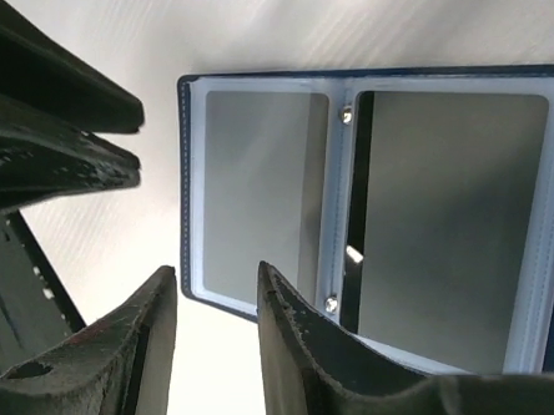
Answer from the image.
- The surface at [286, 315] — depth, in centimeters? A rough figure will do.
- It's about 10 centimeters away.
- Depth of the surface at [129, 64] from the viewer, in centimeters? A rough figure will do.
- The surface at [129, 64] sits about 24 centimeters away.
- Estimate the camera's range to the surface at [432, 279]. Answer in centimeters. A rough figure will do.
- The surface at [432, 279] sits about 16 centimeters away.
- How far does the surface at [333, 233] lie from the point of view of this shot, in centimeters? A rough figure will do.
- Its depth is about 18 centimeters.
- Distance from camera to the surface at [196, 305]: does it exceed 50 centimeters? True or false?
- false
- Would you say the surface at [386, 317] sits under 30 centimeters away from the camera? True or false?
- true
